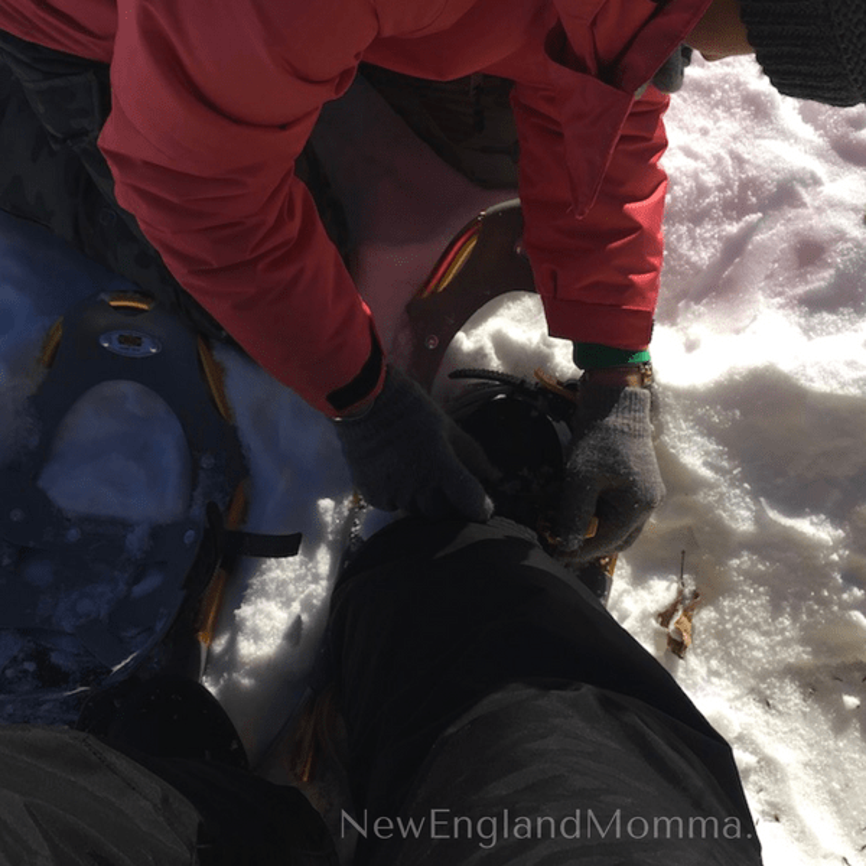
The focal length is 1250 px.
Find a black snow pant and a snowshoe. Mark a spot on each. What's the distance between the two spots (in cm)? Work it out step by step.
Black snow pant: pixel (515, 716), depth ≈ 84.2 cm
Snowshoe: pixel (497, 393), depth ≈ 120.5 cm
Offset across the image ≈ 22.9 cm
Depth offset = 120.5 − 84.2 = 36.3 cm
Straight-line distance = √(offset across the image² + depth offset²) = √(22.9² + 36.3²) = 42.9 cm
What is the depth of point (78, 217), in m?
1.115
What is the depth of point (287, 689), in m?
1.185
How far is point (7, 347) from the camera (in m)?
1.172
